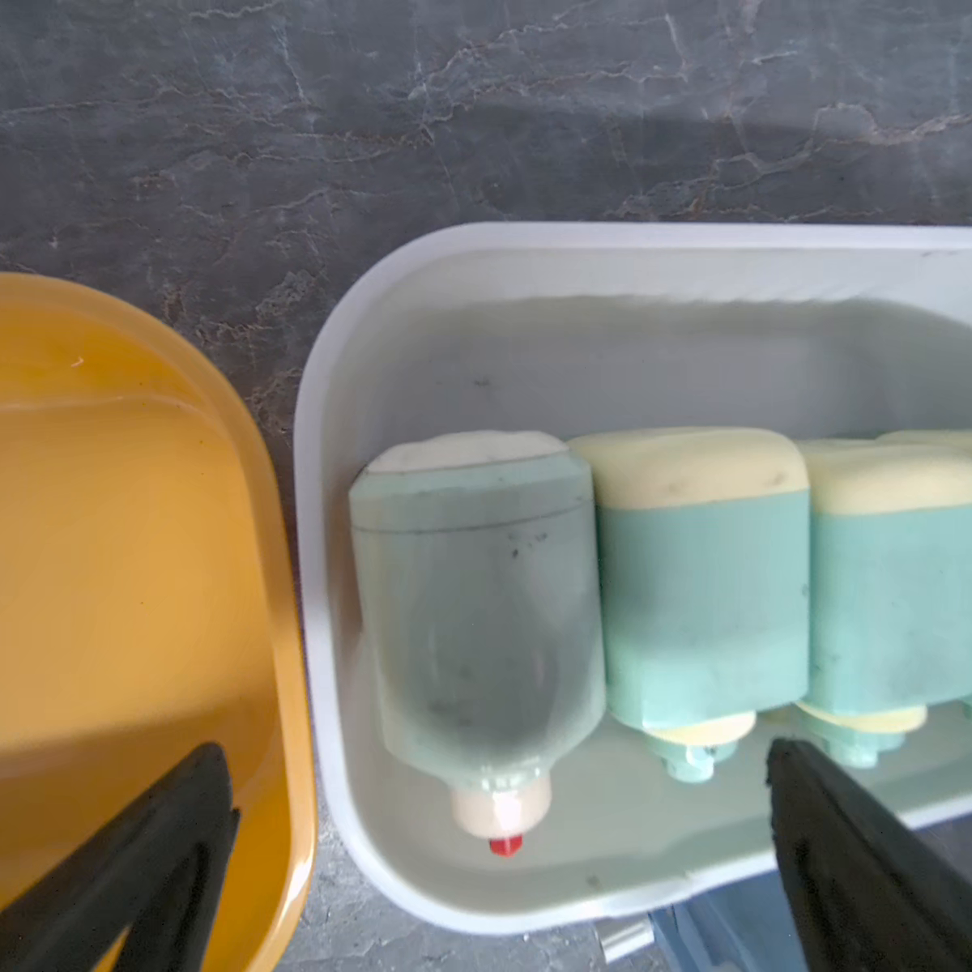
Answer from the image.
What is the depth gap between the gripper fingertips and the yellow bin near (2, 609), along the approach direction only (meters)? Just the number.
0.066
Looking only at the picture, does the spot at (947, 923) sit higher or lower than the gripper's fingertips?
lower
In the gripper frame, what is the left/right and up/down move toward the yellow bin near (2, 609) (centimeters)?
left: 14.7, then down: 2.0
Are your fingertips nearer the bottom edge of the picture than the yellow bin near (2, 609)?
yes
